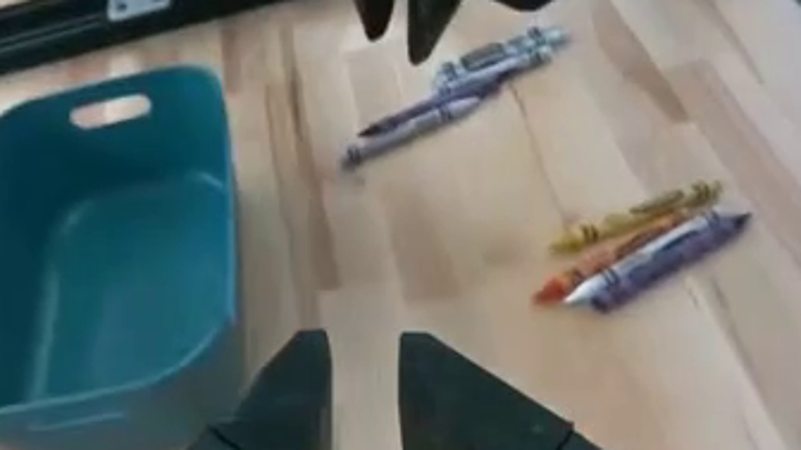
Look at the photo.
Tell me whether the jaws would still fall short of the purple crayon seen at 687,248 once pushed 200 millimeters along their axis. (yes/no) Yes.
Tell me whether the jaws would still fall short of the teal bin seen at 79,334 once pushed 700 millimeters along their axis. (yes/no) No.
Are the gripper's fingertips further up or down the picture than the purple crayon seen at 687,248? Down.
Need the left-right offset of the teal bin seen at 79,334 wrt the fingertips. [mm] Left: 128 millimeters.
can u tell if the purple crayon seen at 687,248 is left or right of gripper Right.
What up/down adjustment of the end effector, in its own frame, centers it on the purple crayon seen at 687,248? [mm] Down: 78 millimeters.
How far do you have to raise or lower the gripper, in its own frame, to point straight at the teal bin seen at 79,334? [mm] Down: 141 millimeters.
